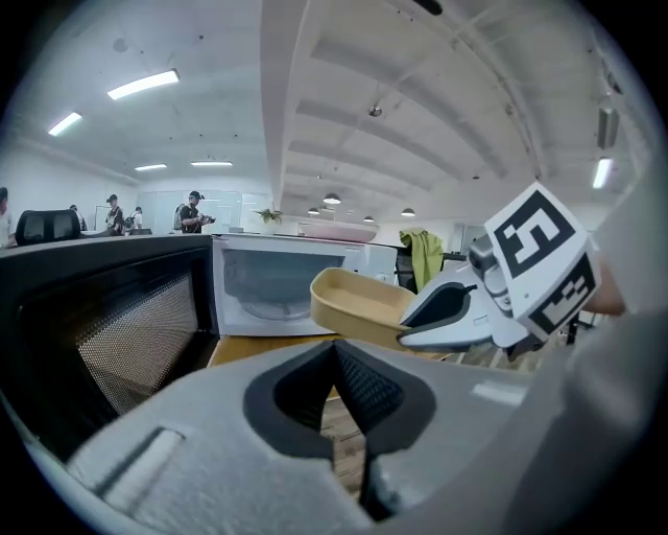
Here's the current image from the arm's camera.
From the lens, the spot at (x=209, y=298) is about 27 centimeters away.
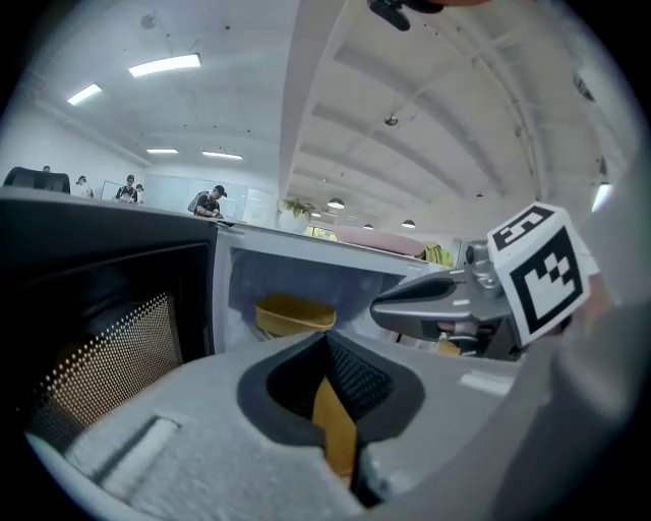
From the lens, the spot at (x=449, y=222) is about 449 centimeters away.
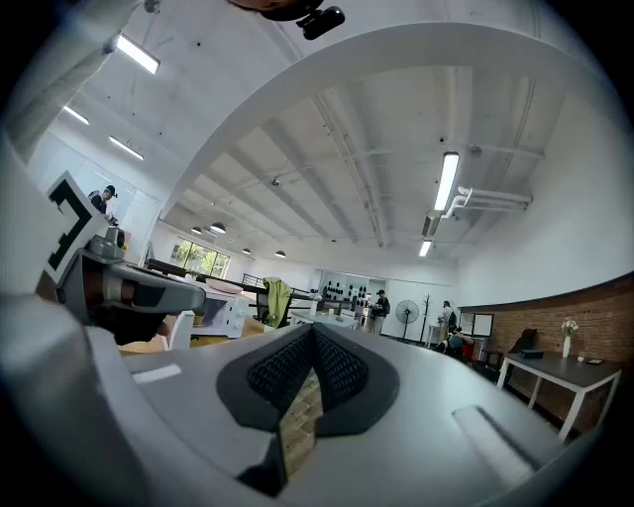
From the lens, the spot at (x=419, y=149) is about 169 centimeters away.
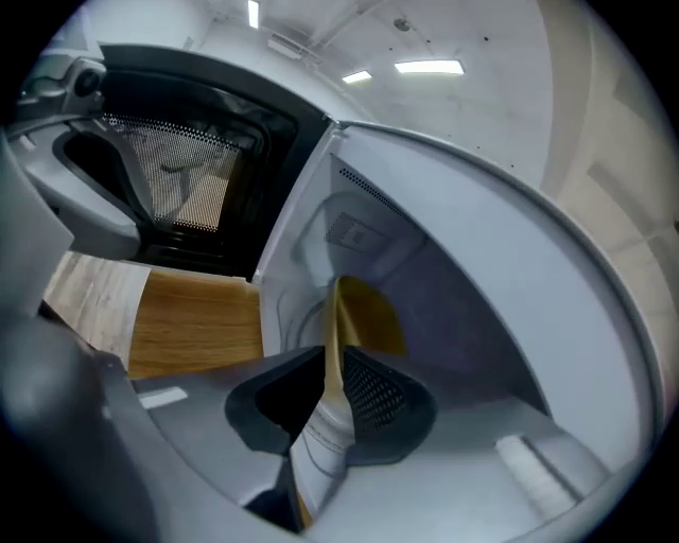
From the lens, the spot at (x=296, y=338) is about 18 centimeters away.
